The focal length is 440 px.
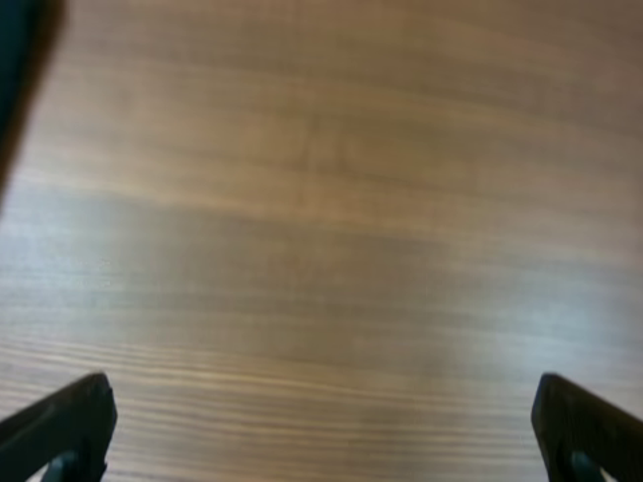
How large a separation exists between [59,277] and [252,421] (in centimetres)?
19.3

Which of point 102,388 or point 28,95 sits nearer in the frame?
point 102,388

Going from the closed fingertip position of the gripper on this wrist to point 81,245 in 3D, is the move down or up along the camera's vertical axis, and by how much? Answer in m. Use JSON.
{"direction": "up", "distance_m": 0.030}

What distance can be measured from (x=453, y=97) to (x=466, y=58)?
0.050 m

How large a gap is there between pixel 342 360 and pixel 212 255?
0.144m

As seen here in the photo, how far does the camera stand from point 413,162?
1.383ft

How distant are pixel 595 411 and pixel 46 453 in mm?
95

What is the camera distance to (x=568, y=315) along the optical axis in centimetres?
42.4

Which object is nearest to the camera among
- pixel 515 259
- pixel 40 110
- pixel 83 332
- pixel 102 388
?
pixel 102 388

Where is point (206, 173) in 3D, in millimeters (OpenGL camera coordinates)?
(-100, 59, -383)

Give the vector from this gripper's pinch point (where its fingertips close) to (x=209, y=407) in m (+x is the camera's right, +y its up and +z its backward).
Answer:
(-0.091, -0.101, -0.256)

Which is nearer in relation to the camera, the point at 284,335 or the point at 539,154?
the point at 284,335

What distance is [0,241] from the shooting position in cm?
34.4

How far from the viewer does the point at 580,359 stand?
0.418m

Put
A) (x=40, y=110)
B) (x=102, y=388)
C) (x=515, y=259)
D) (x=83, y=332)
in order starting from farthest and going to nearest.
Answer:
(x=515, y=259) > (x=40, y=110) > (x=83, y=332) > (x=102, y=388)

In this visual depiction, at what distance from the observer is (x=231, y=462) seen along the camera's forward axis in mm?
347

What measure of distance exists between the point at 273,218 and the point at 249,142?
2.90 inches

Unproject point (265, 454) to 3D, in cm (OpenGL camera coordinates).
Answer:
(-4.5, -17.4, -35.2)

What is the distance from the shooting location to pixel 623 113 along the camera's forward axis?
1.577 feet

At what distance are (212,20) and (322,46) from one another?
106 millimetres

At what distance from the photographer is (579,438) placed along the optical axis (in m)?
0.078

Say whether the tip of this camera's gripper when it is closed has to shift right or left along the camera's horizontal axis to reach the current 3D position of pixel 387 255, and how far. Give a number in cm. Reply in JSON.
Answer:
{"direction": "right", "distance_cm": 6.1}

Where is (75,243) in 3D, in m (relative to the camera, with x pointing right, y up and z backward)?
(-0.199, -0.002, -0.354)

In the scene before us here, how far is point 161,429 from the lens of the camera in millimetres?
342

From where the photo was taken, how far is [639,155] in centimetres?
47.4

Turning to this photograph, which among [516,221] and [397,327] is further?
[516,221]

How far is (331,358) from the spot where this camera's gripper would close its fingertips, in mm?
288
